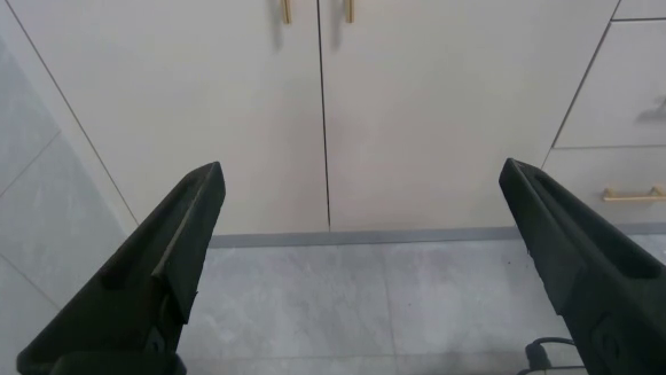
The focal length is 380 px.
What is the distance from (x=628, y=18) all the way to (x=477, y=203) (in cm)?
40.5

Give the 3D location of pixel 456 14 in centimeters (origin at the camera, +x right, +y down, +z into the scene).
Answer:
(17.5, -24.4, 52.0)

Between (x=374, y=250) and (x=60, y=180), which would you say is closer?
(x=60, y=180)

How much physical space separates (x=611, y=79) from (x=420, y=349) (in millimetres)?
606

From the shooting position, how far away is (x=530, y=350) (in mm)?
725

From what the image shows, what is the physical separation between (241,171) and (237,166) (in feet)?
0.039

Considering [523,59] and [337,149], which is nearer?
[523,59]

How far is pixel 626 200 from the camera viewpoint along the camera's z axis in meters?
0.784

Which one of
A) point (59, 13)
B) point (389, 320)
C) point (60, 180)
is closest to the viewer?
point (59, 13)

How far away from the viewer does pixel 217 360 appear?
2.461 ft

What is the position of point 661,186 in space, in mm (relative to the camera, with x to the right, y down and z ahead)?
(714, -3, 784)

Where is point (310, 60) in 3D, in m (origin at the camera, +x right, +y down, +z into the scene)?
(-0.034, -0.192, 0.560)

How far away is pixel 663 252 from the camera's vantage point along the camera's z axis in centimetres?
88.1

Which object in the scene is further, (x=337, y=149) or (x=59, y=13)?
(x=337, y=149)

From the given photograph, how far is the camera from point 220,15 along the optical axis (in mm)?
510

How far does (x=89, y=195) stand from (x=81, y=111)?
0.554ft

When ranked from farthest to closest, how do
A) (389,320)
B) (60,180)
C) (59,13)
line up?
1. (389,320)
2. (60,180)
3. (59,13)

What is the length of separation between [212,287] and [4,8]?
62.3cm

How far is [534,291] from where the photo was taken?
2.740 ft

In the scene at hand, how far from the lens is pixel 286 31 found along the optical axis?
0.528m

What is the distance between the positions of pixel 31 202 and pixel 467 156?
2.370ft

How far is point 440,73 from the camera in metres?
0.583

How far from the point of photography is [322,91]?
598mm
